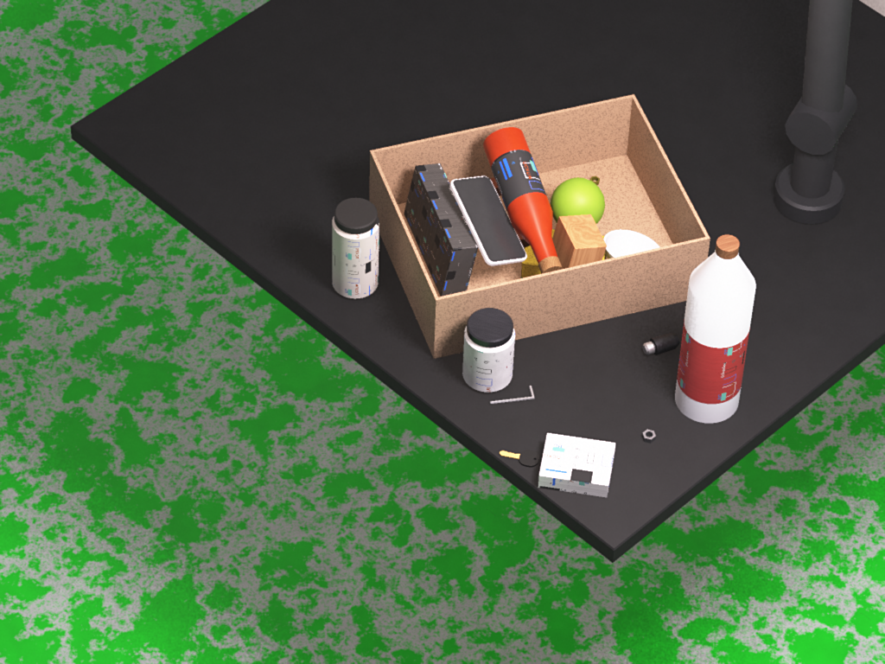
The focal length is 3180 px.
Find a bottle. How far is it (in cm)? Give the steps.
Pixel: (523, 193)
Edge pixels: (505, 208), (545, 193)
Size in pixels = sqrt((545 - 505)^2 + (208 - 193)^2) = 43 px
Actual size ≈ 5.9 cm
Distance = focal length * actual size / size in pixels = 3180 * 5.9 / 43 = 436.3 cm
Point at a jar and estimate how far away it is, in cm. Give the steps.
Pixel: (488, 350)
Edge pixels: (486, 391), (490, 308)
Size in pixels = sqrt((490 - 486)^2 + (391 - 308)^2) = 83 px
Actual size ≈ 11.7 cm
Distance = focal length * actual size / size in pixels = 3180 * 11.7 / 83 = 448.3 cm
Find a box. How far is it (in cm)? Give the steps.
Pixel: (576, 465)
Edge pixels: (542, 460), (611, 470)
Size in pixels = sqrt((611 - 542)^2 + (470 - 460)^2) = 70 px
Actual size ≈ 9.3 cm
Distance = focal length * actual size / size in pixels = 3180 * 9.3 / 70 = 422.5 cm
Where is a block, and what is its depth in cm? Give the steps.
Pixel: (578, 240)
Edge pixels: (573, 216), (584, 264)
Size in pixels = sqrt((584 - 573)^2 + (264 - 216)^2) = 49 px
Actual size ≈ 7.2 cm
Distance = focal length * actual size / size in pixels = 3180 * 7.2 / 49 = 467.3 cm
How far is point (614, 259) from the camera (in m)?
4.379
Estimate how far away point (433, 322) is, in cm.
436.3
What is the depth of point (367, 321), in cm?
445.2
